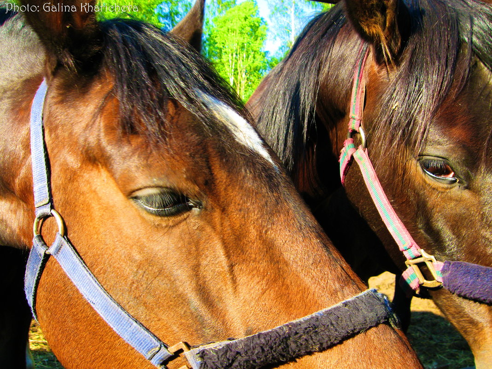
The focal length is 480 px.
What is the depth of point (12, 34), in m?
0.52
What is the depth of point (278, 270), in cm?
39.7
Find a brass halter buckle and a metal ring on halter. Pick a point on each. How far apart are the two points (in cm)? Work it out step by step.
Brass halter buckle: pixel (431, 268), depth ≈ 56.9 cm
Metal ring on halter: pixel (42, 219), depth ≈ 43.1 cm
Difference in the image plane ≈ 41.3 cm
Depth difference = 56.9 − 43.1 = 13.8 cm
Distance = √(difference in the image plane² + depth difference²) = √(41.3² + 13.8²) = 43.5 cm
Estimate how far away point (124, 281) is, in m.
0.41
